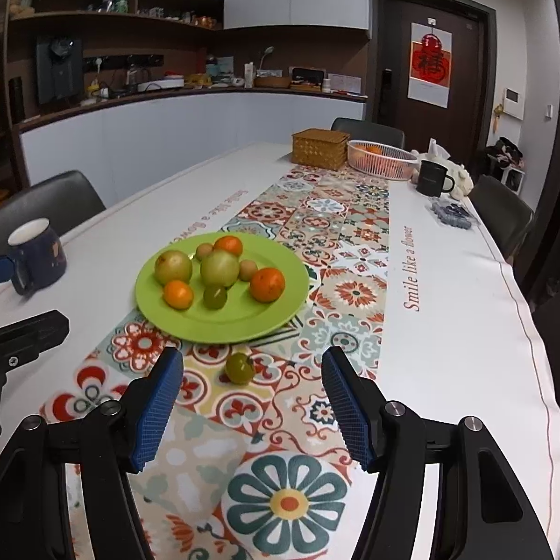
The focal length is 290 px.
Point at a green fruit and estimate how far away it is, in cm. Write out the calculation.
Pixel: (240, 367)
Opposite edges: (240, 352), (240, 383)
Apparent size = 383 - 352 = 31 px
Real size ≈ 2.9 cm
Depth = focal length * real size / apparent size = 290 * 2.9 / 31 = 27.1 cm
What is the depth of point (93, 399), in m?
0.234
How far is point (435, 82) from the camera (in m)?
1.503
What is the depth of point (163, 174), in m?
1.415
